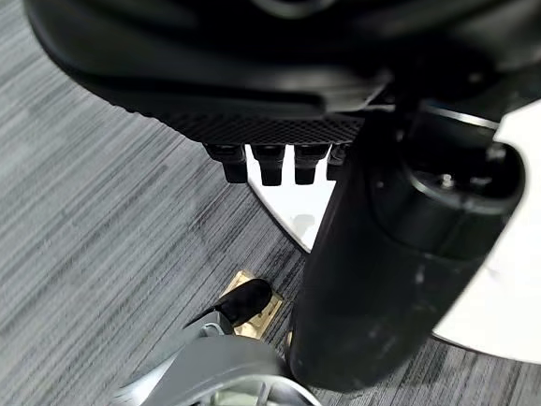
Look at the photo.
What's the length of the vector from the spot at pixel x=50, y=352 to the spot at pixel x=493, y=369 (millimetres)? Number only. 955
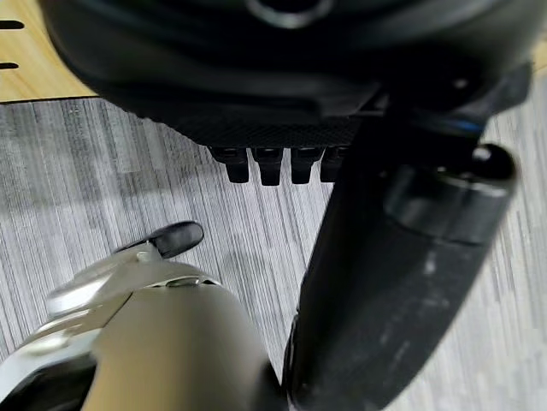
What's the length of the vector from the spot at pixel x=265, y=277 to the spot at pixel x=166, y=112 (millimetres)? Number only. 620
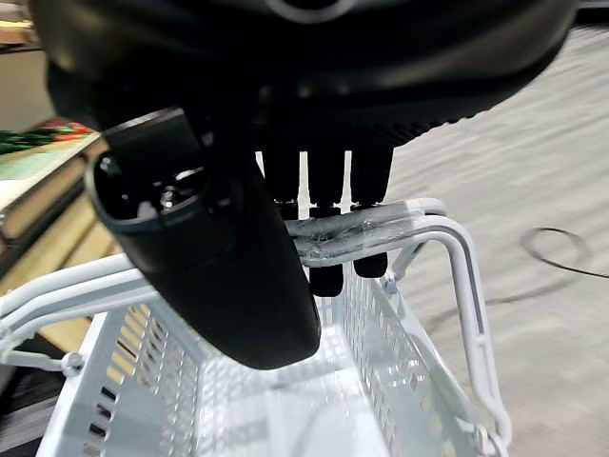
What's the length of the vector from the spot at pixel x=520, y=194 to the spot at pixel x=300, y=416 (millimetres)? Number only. 1221
